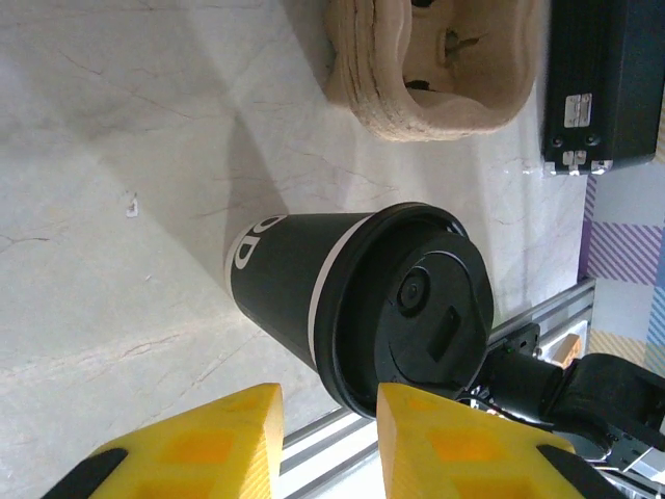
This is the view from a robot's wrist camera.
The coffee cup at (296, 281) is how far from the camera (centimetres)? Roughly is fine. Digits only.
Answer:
16
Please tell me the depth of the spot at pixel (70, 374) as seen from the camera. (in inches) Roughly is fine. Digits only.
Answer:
7
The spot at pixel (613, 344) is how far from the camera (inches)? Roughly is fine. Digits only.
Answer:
25
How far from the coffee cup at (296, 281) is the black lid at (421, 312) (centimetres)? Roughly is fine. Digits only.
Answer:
5
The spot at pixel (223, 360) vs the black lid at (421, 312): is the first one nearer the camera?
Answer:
nope
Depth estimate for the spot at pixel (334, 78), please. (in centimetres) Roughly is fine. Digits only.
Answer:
24
